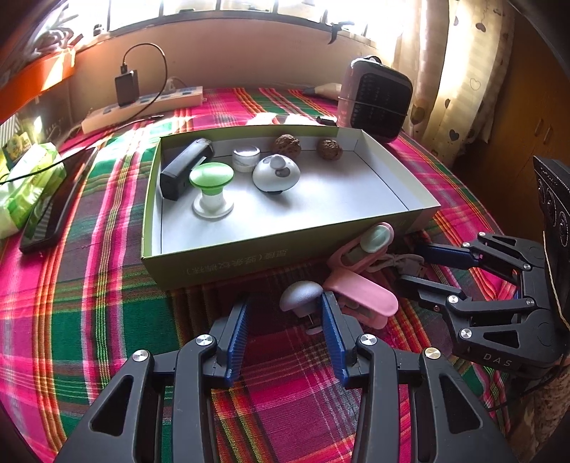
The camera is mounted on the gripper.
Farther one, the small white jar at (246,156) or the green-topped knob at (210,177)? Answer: the small white jar
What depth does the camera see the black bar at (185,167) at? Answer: approx. 155 mm
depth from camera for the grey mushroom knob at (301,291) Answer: approx. 113 mm
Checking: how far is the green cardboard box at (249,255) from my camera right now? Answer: approx. 119 mm
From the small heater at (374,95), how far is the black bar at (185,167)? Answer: approx. 273 mm
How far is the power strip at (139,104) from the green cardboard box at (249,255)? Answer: approx. 376 mm
